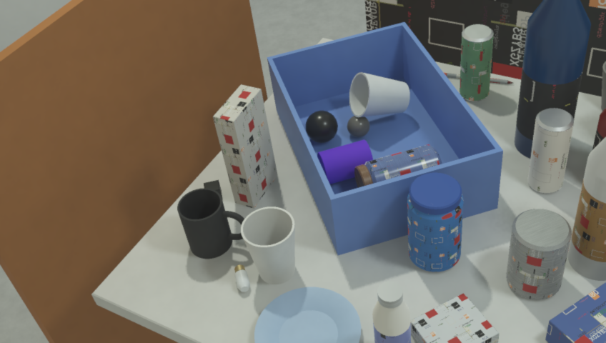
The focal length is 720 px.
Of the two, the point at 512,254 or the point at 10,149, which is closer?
the point at 512,254

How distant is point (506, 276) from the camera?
3.324 ft

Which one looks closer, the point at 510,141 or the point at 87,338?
the point at 510,141

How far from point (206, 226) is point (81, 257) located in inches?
14.86

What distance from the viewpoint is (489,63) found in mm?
1260

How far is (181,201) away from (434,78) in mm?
468

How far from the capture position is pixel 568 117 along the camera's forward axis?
1.048m

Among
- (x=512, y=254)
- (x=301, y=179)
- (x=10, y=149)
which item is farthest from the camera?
(x=301, y=179)

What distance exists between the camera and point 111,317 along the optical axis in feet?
4.745

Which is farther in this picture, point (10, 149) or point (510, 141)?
point (510, 141)

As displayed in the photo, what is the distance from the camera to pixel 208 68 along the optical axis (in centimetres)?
150.8

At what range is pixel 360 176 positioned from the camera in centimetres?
111.9

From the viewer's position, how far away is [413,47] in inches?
50.22

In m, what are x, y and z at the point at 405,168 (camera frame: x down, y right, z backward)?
(-0.004, 0.159, -1.118)

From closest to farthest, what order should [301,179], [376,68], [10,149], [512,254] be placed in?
[512,254] < [10,149] < [301,179] < [376,68]

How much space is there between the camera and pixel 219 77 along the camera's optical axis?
1552mm

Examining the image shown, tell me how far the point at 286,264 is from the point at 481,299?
0.275 m

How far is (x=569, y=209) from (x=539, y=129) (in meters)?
0.141

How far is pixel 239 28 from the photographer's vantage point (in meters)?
1.571

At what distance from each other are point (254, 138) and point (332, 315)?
0.302 metres

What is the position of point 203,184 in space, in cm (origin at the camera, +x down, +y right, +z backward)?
(2.1, -17.1, -123.4)

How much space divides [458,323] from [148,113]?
0.731 m

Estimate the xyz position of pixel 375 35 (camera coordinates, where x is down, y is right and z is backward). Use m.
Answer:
(-0.246, 0.131, -1.301)
